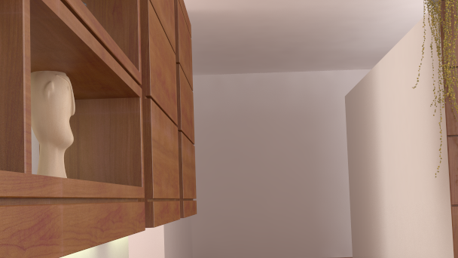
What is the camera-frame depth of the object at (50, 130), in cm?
156.6
